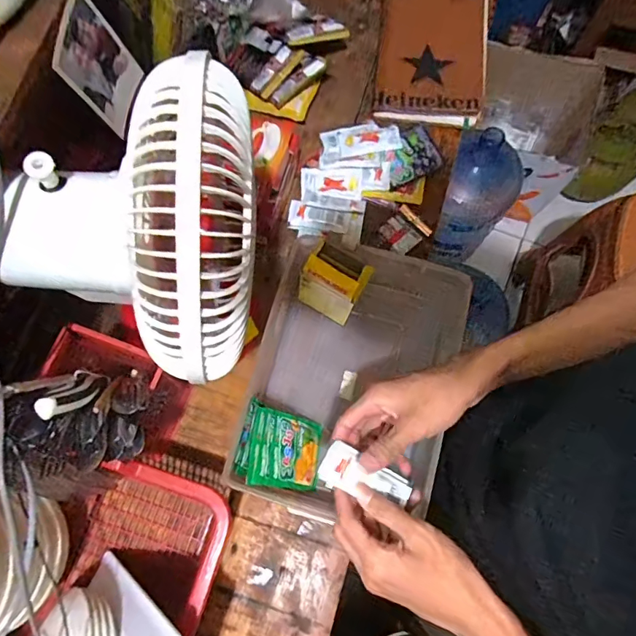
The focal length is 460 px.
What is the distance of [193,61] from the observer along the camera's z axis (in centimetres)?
27.2

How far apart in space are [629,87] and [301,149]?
136.0 cm

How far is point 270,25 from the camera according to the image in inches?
25.54

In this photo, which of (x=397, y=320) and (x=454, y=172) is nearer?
(x=397, y=320)

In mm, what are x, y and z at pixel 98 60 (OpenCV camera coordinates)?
(-162, -187, 341)

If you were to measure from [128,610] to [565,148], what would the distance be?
1.778m

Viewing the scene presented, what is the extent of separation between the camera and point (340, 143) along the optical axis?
0.611 metres

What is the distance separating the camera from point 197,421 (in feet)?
1.709

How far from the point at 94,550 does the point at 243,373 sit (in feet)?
0.839

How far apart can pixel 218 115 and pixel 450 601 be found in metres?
0.360

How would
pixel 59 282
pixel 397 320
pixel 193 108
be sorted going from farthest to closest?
pixel 397 320, pixel 59 282, pixel 193 108

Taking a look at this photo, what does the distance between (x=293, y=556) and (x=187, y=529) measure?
12.1 centimetres

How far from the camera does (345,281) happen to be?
16.93 inches

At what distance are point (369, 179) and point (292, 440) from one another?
13.56 inches

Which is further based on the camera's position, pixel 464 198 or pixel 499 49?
pixel 499 49

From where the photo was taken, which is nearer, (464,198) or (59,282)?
(59,282)

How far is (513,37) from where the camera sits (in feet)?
5.184

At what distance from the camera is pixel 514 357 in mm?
370

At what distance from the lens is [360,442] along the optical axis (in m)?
0.425

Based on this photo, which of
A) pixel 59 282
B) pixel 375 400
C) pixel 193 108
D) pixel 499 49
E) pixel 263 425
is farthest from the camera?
pixel 499 49

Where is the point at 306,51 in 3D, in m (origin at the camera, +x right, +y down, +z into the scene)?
(-0.017, -0.342, 0.622)

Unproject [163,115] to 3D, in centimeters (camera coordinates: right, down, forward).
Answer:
(-8.0, -10.4, 24.1)

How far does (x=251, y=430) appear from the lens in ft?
1.412
